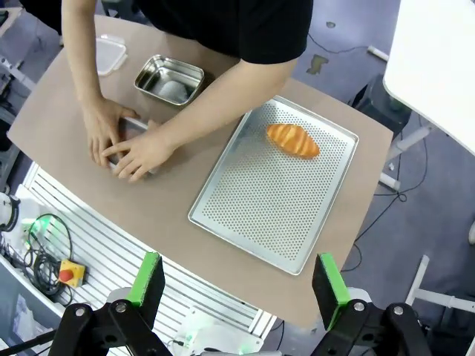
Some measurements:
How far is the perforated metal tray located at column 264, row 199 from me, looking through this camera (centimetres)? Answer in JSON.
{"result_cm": 66.1}
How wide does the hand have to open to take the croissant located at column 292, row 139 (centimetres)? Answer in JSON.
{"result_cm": 7.3}
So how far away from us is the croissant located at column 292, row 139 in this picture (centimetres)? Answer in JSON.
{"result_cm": 64.3}
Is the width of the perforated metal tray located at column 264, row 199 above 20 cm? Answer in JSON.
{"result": true}
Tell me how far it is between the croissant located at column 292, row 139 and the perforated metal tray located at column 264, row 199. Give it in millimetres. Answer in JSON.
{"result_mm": 165}
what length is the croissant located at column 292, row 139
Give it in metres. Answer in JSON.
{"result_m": 0.129}
